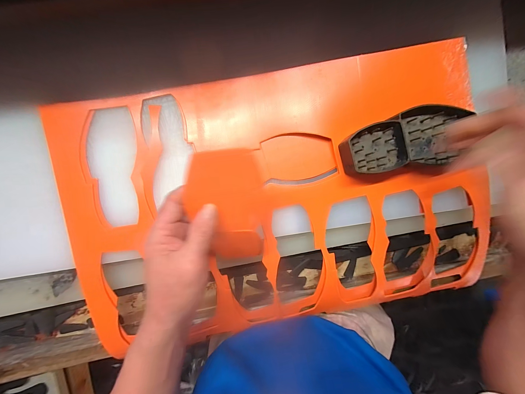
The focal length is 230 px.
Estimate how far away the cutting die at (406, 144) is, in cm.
29.7
